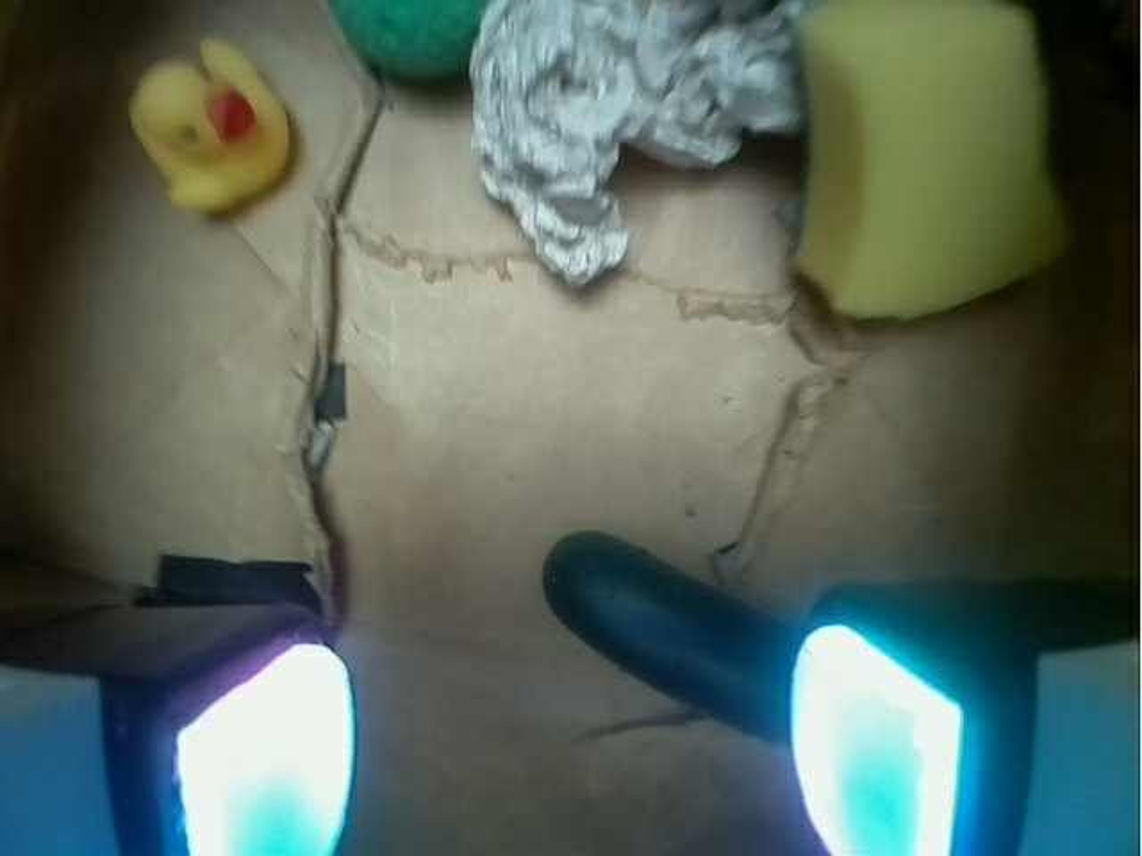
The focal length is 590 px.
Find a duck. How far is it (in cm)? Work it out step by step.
Location: (211, 129)
Endpoints: (179, 61), (250, 198)
Size in pixels = √((250 - 179)² + (198 - 61)²) = 154 px
Physical size ≈ 2.9 cm
Distance from the camera = focal length · physical size / size in pixels = 590 · 2.9 / 154 = 11.1 cm
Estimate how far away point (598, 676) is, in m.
0.136
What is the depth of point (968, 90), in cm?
7.4
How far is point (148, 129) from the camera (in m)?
0.110
